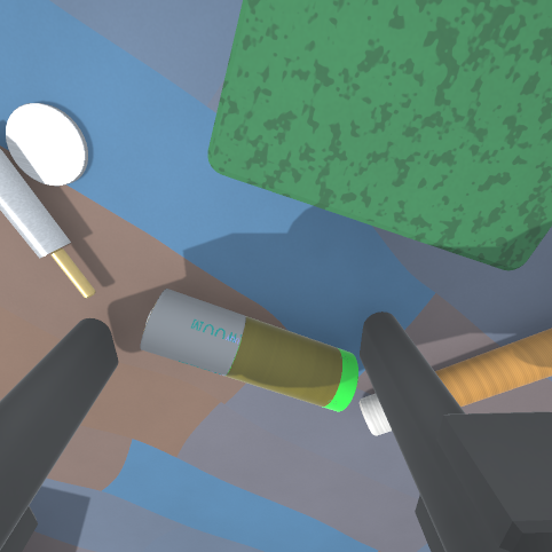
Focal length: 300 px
Compute the depth of the spot at pixel (381, 496) in camera coordinates. Measure in centimeters. Somewhere near 15.6 centimetres.
Quick one: depth of the plug located at (16, 200) (centimeters)? Looks like 8.5 centimetres.
Estimate the true distance between the marker located at (504, 368) and the plug located at (16, 200). Measure in centimeters. Straight line: 16.5 centimetres.
quick q: the marker located at (504, 368) farther from cam than the coin located at (46, 144)? (Y/N) Y
Quick one: depth of the spot at pixel (221, 225) (centimeters)? The spot at pixel (221, 225) sits about 9.8 centimetres away.
